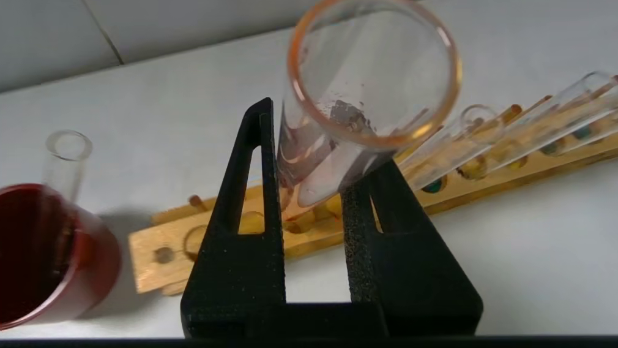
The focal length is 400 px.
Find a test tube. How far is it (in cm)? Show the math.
Location: (582, 105)
Opposite edges: (542, 103), (562, 136)
Apparent size = √((562 − 542)² + (136 − 103)²) = 39 px
Real size ≈ 2.7 cm
Distance from the camera = focal length × real size ÷ apparent size = 400 × 2.7 ÷ 39 = 27.7 cm
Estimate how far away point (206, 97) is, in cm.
36.9
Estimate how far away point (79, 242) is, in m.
0.231
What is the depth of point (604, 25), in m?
0.405
